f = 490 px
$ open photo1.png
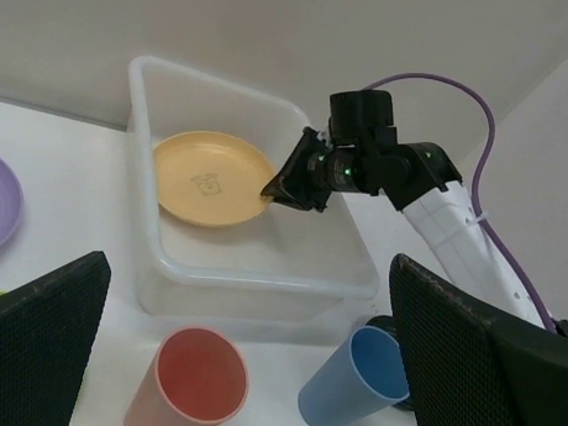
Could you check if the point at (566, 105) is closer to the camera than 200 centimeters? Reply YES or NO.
YES
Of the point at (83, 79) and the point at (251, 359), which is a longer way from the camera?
The point at (83, 79) is deeper.
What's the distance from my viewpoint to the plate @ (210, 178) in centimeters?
Estimated at 74.6 centimeters.
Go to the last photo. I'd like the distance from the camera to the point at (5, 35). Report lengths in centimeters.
Estimated at 62.7 centimeters.
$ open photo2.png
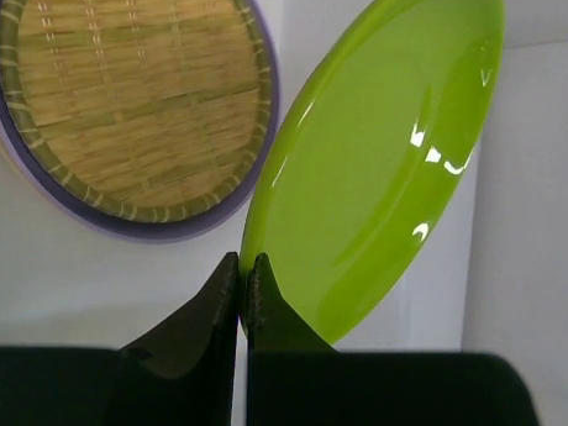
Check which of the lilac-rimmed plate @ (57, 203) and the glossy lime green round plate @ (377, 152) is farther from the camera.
It would be the lilac-rimmed plate.
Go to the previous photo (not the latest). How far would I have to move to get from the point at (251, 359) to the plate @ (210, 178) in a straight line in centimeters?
Close to 28.6 centimeters.
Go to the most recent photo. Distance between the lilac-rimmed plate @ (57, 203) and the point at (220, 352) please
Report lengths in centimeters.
It comes to 20.3 centimeters.
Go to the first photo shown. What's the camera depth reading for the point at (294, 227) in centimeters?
Around 77.4 centimeters.
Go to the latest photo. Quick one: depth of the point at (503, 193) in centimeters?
Roughly 74.1 centimeters from the viewpoint.
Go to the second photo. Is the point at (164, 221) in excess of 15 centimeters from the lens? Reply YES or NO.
YES
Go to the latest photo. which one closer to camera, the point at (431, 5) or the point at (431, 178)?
Looks like the point at (431, 5).
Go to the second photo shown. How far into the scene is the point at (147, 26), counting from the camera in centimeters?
Approximately 28.9 centimeters.
